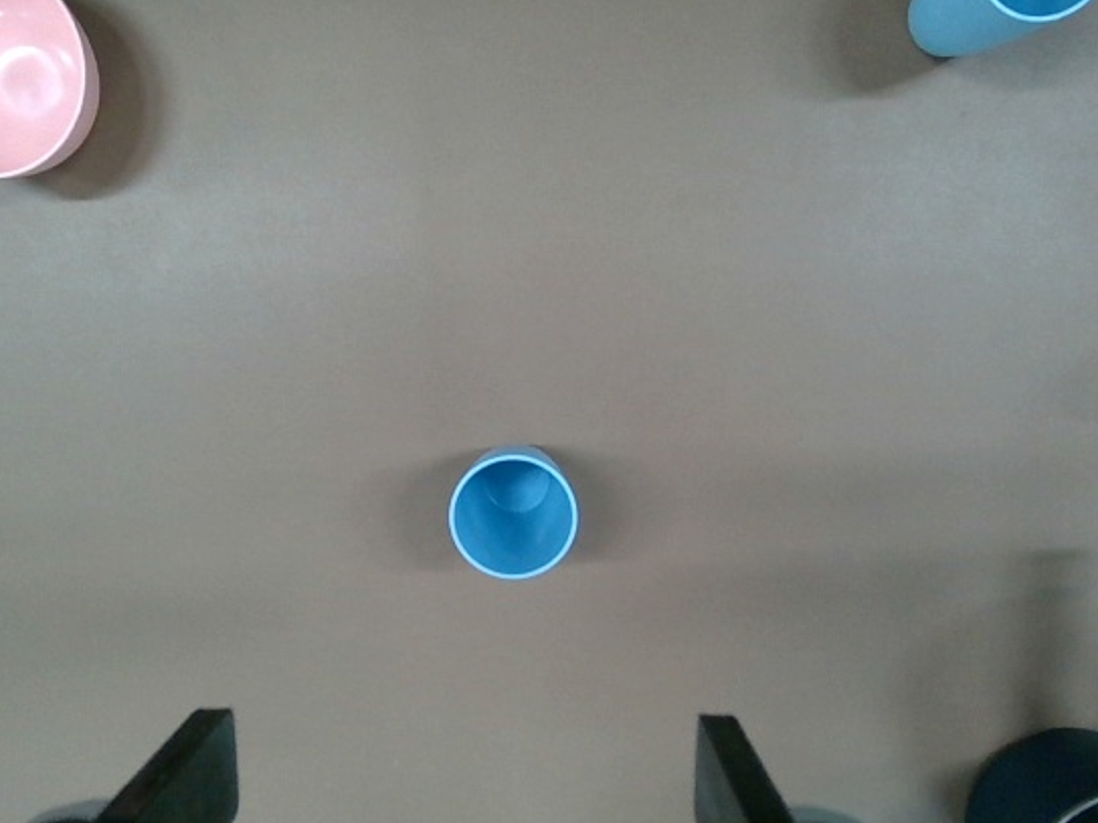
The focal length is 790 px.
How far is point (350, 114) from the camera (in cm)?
53.8
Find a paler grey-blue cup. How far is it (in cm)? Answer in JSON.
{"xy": [971, 5], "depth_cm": 45.7}
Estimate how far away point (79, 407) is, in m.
0.58
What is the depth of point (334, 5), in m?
0.53
